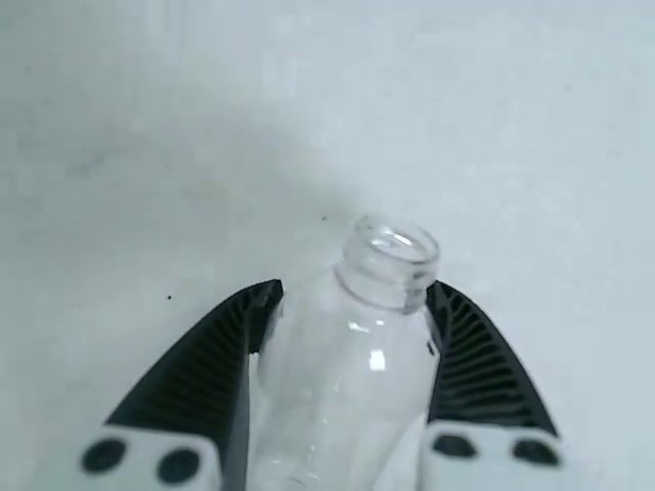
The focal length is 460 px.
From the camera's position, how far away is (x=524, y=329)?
168 millimetres

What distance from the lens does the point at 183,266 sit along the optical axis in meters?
0.147

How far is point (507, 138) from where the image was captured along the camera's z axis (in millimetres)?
147

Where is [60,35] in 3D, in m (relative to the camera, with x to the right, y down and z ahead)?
(-0.076, -0.058, 0.127)

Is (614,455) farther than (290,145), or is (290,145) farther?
(614,455)

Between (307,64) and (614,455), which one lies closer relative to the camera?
(307,64)

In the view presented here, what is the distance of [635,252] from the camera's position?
0.538 feet

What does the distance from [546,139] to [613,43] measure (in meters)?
0.035

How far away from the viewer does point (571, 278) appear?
16.4cm

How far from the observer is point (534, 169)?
0.495ft

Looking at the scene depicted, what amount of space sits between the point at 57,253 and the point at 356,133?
9.9 cm

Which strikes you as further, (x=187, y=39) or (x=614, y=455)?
(x=614, y=455)

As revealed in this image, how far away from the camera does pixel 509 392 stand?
0.299 ft

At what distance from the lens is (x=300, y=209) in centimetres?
14.6

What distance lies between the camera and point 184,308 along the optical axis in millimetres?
151

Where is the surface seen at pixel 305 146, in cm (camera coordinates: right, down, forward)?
(-1.0, -3.0, 14.1)

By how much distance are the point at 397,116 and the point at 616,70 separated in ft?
0.235

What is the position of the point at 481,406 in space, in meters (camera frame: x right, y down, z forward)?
(0.027, 0.030, 0.086)

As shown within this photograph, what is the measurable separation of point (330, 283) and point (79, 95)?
0.299 ft

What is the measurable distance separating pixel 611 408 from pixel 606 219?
0.079 metres
